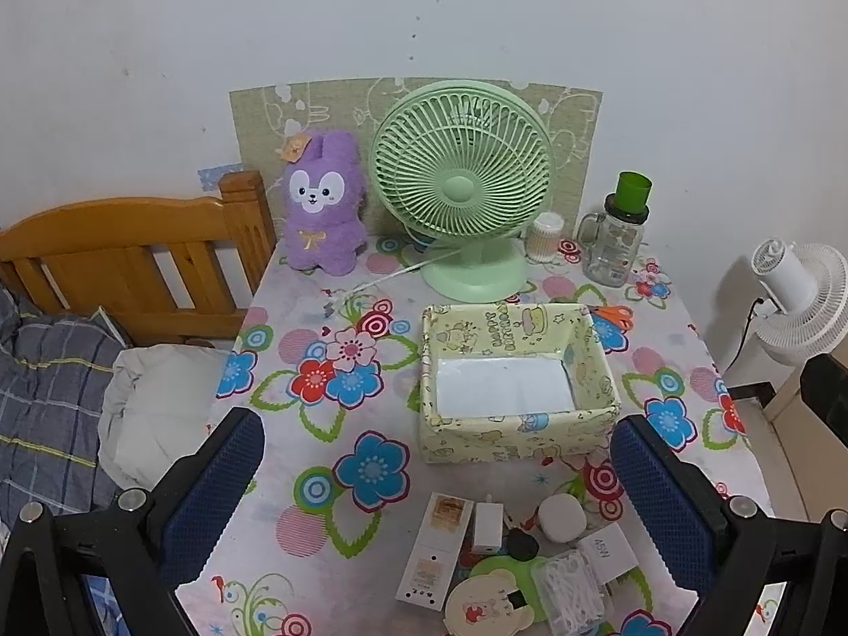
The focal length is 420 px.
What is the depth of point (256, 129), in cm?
60.3
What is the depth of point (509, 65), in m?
0.55
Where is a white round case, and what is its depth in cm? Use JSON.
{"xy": [561, 516], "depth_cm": 36.8}
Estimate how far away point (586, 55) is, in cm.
53.5
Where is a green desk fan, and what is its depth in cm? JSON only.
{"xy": [464, 191], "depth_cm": 45.2}
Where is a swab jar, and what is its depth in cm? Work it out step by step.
Position in the image: (547, 236)
Opposite edges: (536, 261), (550, 211)
Size in the image = sqrt((550 - 536)^2 + (261 - 211)^2) = 52 px
True size ≈ 8.8 cm
Depth = focal length * true size / size in the image = 420 * 8.8 / 52 = 71.1 cm
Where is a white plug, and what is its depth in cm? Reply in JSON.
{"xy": [488, 527], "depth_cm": 34.6}
